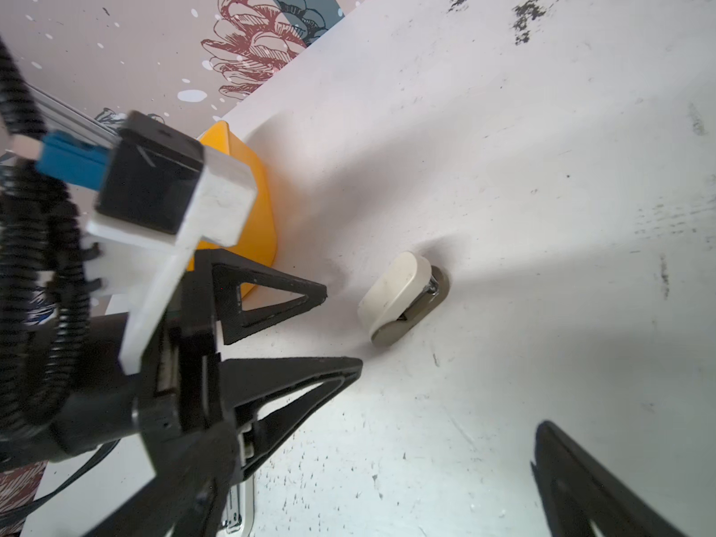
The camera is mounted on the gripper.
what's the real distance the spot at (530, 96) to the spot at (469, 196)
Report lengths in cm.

8.3 centimetres

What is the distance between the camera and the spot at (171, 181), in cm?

The camera is 11.2 centimetres from the spot at (171, 181).

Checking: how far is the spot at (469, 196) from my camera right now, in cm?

Close to 21.9 centimetres.

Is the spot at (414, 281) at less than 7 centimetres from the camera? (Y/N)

N

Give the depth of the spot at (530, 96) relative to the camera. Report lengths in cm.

Roughly 21.3 centimetres from the viewpoint.

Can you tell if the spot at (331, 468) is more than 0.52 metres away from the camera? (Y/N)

N

